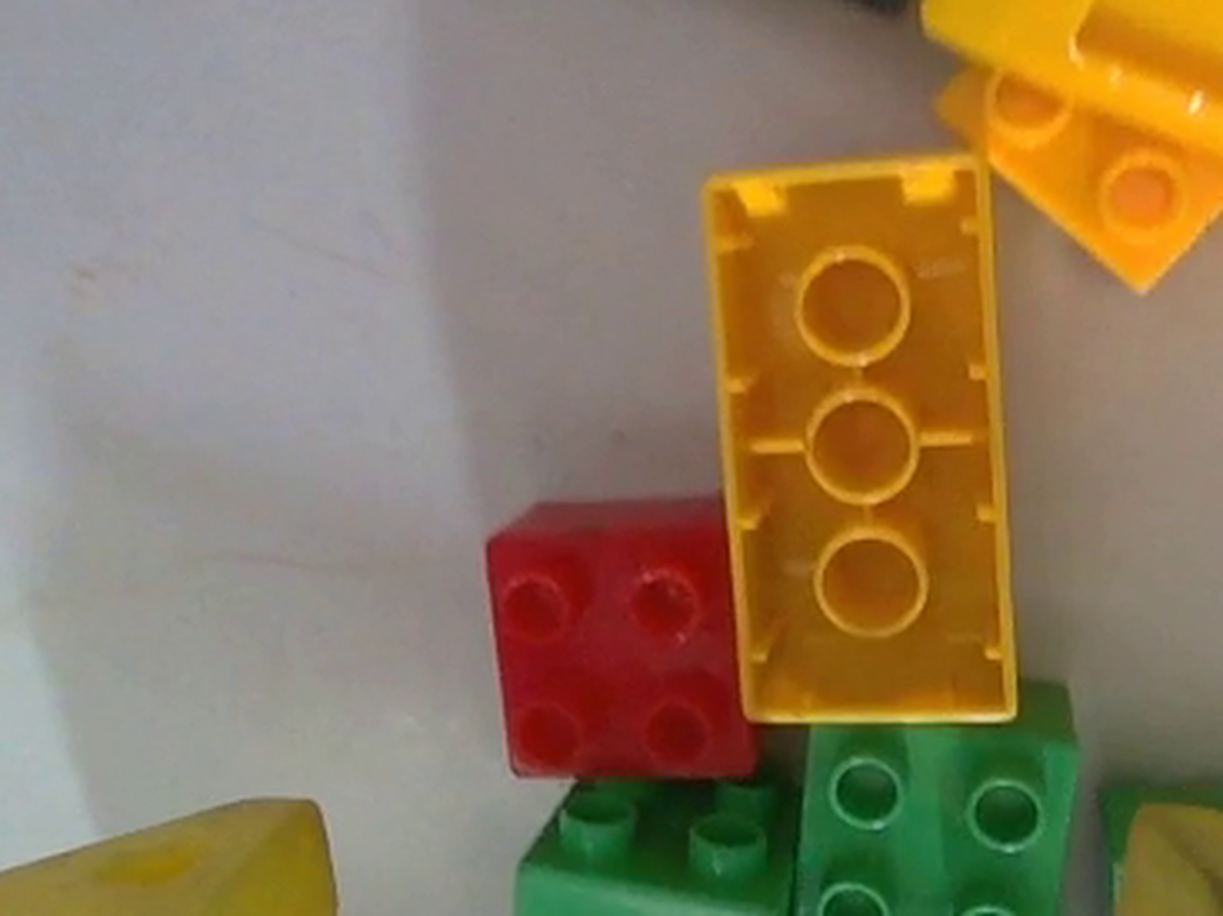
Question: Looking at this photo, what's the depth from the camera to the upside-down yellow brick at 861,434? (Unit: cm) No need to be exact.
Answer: 15 cm.

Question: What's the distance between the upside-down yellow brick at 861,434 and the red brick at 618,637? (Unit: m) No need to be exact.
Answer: 0.04 m.

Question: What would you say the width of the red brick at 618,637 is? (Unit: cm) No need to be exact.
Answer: 3 cm.

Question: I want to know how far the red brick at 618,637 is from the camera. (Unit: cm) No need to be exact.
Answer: 16 cm.

